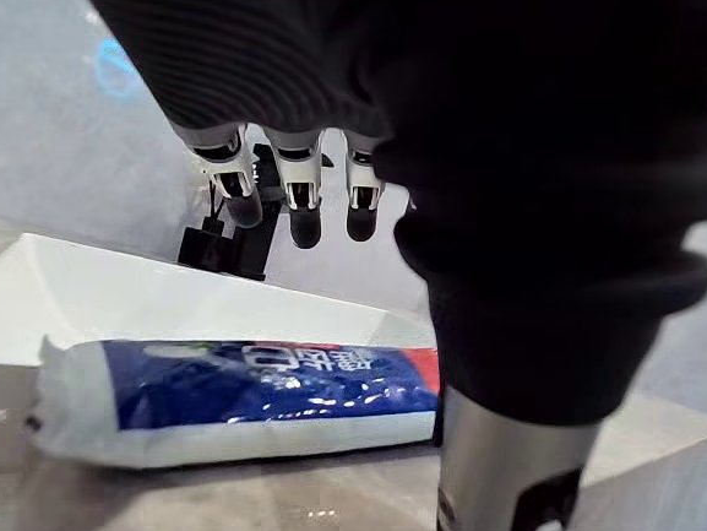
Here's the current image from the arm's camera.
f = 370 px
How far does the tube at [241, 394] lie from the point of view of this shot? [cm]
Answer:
7.8 cm
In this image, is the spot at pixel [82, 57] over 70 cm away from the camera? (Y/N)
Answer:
N
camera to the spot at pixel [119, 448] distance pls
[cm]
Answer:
6.4 cm
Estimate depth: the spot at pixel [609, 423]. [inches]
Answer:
7.8 in
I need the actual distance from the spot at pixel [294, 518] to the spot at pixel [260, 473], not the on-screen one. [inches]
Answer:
0.6 in
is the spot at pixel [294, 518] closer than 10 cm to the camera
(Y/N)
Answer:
Y
